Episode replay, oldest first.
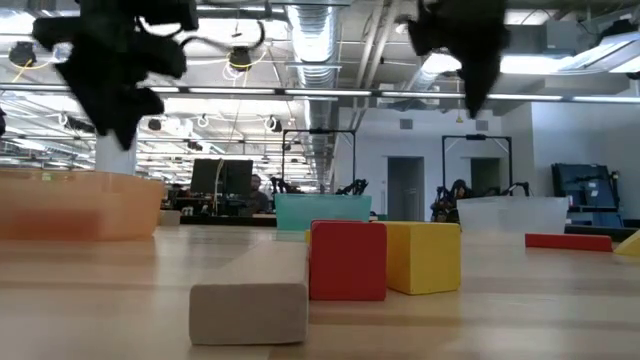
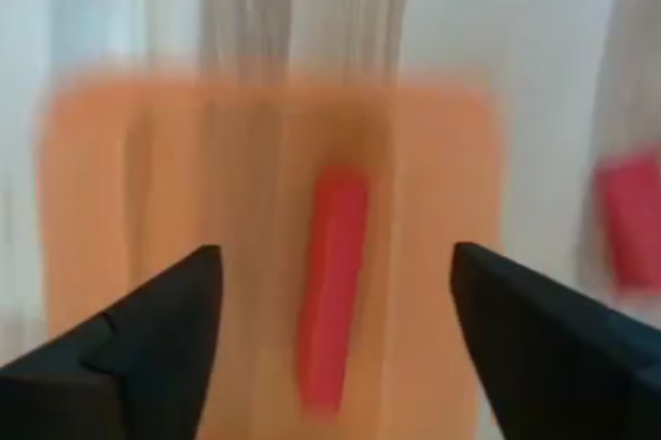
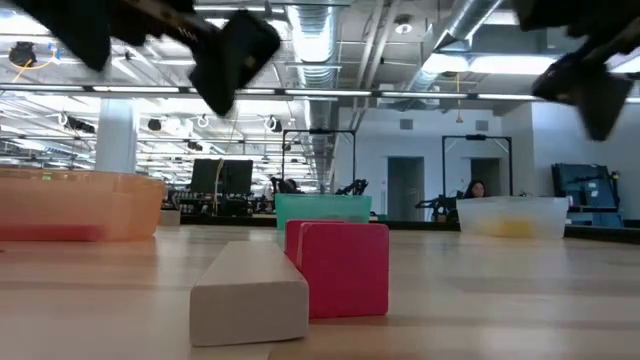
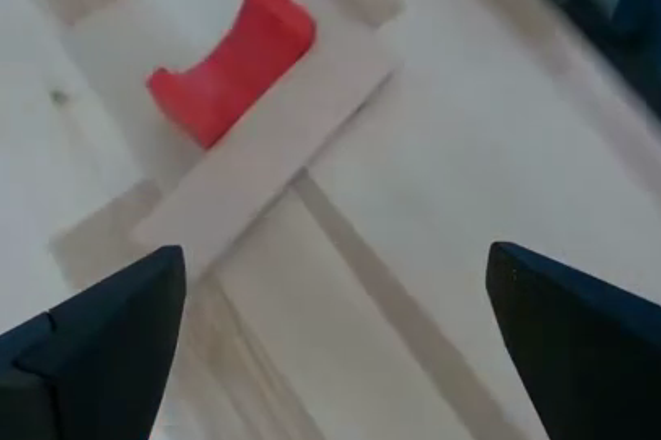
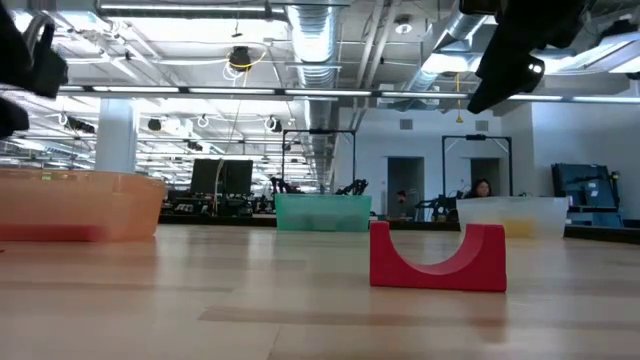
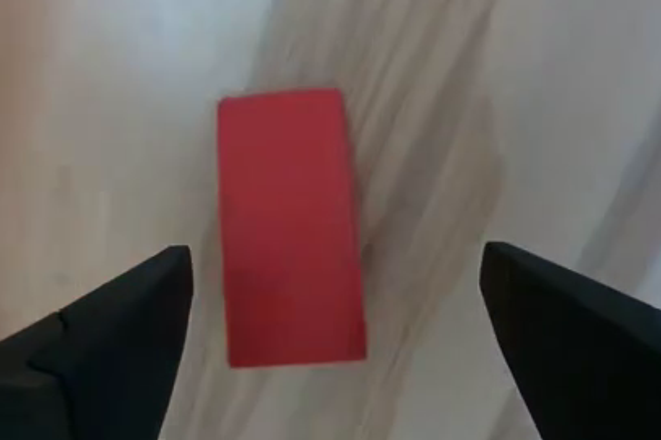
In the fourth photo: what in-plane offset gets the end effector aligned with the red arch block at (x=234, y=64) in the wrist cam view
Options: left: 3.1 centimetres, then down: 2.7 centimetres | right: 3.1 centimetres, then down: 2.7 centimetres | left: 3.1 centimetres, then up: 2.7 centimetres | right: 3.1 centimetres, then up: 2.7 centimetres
left: 3.1 centimetres, then up: 2.7 centimetres
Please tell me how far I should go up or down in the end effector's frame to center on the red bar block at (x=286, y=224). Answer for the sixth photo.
up: 0.5 centimetres
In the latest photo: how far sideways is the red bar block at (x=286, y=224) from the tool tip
left: 1.0 centimetres
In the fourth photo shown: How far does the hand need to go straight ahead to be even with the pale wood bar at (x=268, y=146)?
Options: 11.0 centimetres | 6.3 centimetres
11.0 centimetres
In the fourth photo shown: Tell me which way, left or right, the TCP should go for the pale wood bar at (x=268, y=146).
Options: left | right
left
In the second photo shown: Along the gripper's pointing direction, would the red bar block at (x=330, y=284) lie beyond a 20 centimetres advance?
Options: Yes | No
No
